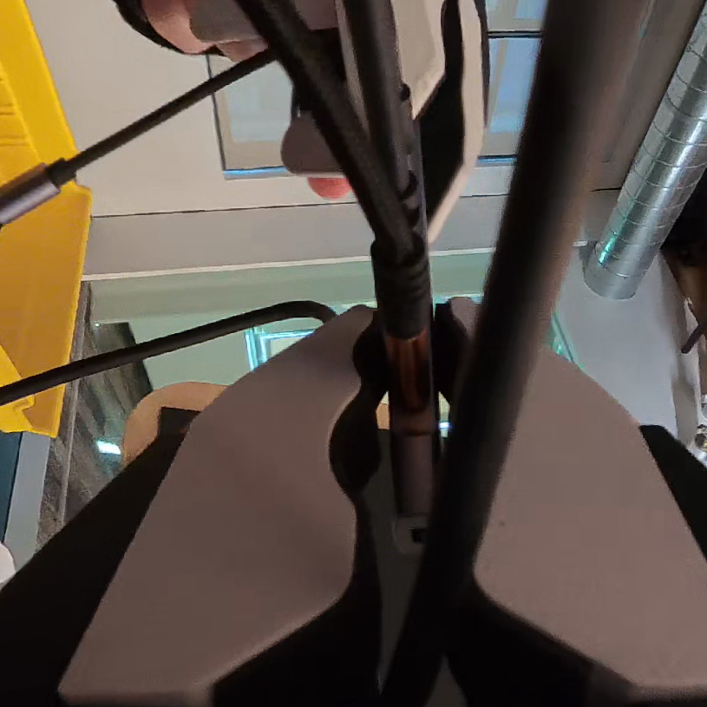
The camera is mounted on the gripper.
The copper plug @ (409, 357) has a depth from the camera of 10.6cm.
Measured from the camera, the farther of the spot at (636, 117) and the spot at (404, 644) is the spot at (636, 117).
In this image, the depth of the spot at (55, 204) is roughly 51.9cm.
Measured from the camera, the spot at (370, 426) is 10.7cm away.
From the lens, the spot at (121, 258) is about 360.3cm away.
